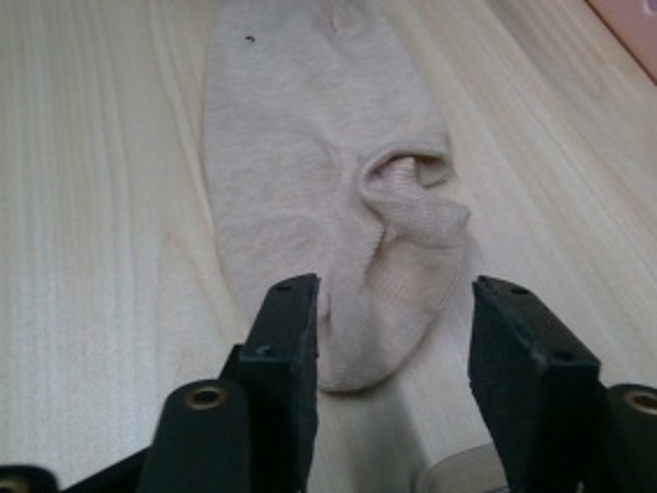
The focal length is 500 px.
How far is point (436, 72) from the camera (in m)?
0.20
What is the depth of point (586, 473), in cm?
6.8
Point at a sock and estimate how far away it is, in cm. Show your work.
Location: (343, 232)
Edge pixels: (212, 210), (451, 166)
Apparent span = sqrt((451 - 212)^2 + (210 - 166)^2) = 243 px
True span: about 8.3 cm
Distance = focal length * true span / apparent span = 500 * 8.3 / 243 = 17.1 cm
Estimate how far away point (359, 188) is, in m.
0.16
